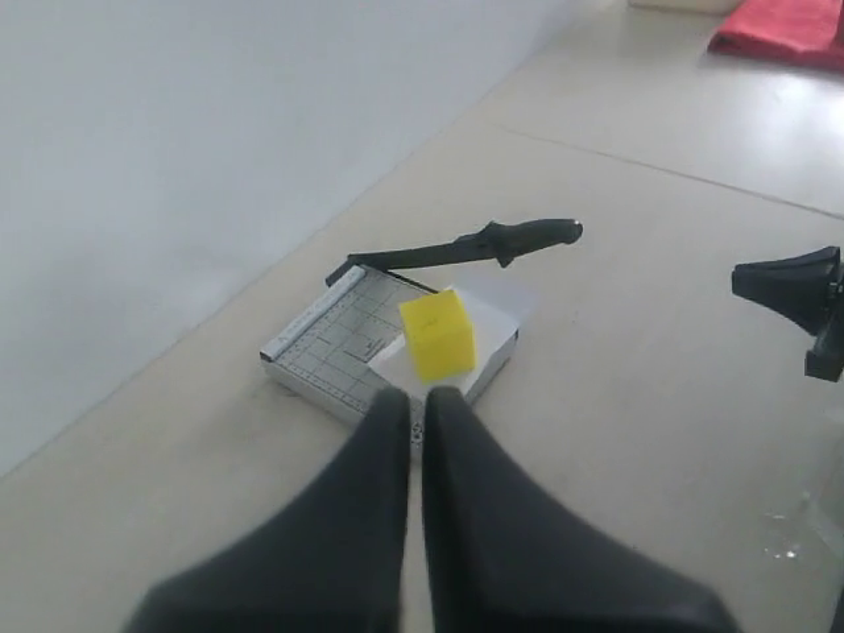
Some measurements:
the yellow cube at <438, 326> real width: 6.5 cm
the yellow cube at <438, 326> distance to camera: 62.6 cm
